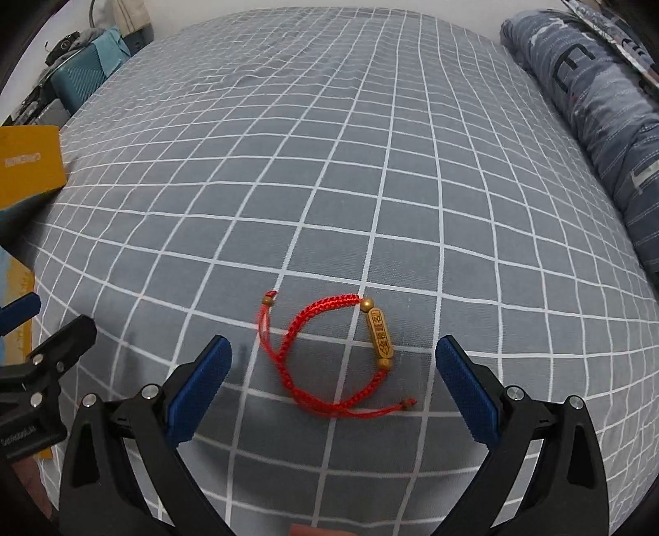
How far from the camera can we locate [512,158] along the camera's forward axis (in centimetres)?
23.7

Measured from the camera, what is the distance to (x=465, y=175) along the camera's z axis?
210 mm

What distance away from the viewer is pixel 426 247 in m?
0.168

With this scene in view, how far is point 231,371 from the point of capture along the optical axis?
0.410 ft

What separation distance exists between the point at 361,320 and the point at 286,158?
157 mm

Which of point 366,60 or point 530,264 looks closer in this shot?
point 530,264

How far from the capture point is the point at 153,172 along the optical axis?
20.6cm

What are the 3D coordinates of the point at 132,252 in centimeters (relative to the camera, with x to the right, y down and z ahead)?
(-16.7, -1.3, 15.9)

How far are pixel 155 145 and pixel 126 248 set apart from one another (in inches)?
6.45

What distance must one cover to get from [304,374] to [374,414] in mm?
43

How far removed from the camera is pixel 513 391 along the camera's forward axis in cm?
6.3

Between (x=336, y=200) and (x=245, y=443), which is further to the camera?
(x=336, y=200)

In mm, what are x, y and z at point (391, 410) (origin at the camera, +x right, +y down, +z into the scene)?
(29, 76, 118)

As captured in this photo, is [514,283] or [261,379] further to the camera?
[514,283]

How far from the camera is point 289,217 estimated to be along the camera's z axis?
0.576 feet

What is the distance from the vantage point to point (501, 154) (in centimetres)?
23.8

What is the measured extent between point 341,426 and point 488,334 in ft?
0.348

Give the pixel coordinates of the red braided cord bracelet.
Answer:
[329,363]
